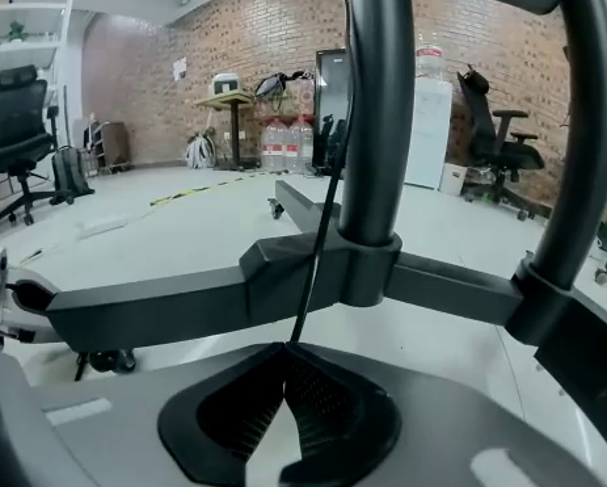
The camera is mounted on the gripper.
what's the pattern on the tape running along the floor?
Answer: It has alternating yellow and black markings.
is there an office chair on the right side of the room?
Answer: Yes, a black one.
What's the depth to the point at 119,142? No need to be exact. Write numbers in words.
Answer: Two thousand eight hundred sixty-four millimetres.
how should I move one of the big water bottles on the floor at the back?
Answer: Grip it firmly and keep it upright, since it could be heavy if it's full.
Depth reading at the screen stand at 375,112? No need to be exact. Write numbers in words.
Answer: One hundred twenty-four millimetres.
The point at 264,62 or the point at 278,242, which one's closer?
Answer: The point at 278,242.
